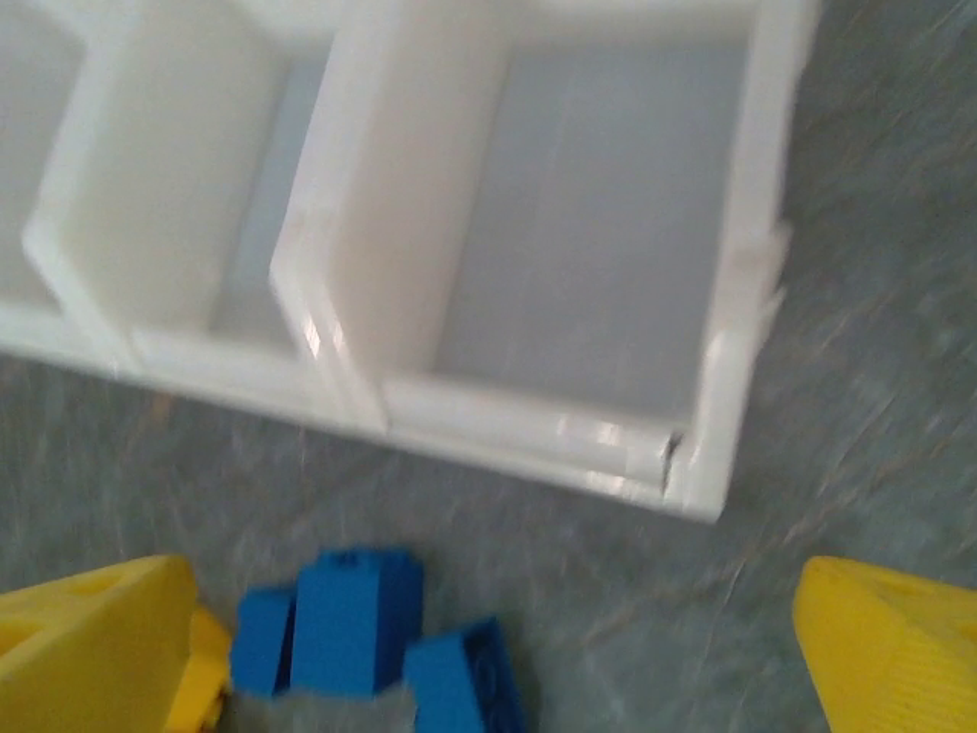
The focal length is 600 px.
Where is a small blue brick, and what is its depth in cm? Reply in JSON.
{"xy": [266, 611], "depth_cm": 20.3}
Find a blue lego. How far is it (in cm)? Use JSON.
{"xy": [455, 672], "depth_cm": 17.6}
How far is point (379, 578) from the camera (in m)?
0.192
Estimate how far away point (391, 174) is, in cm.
18.9
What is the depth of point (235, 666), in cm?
20.3
